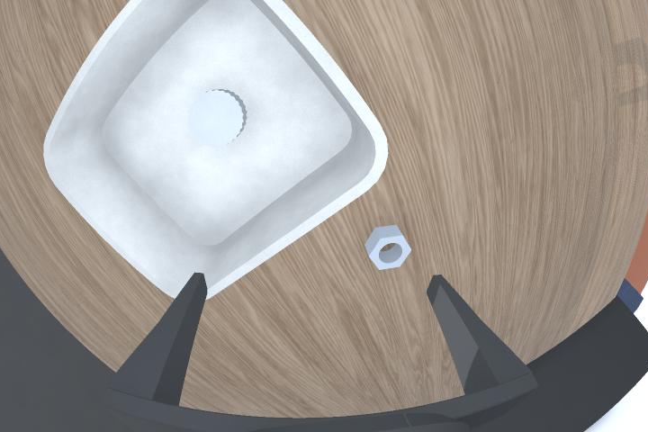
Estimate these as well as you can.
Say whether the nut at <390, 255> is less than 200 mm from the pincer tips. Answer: yes
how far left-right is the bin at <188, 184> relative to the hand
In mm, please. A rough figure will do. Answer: 93 mm left
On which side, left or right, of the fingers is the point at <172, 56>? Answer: left
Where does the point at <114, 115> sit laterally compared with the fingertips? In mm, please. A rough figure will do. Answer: 150 mm left
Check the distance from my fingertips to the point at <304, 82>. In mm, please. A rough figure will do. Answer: 129 mm
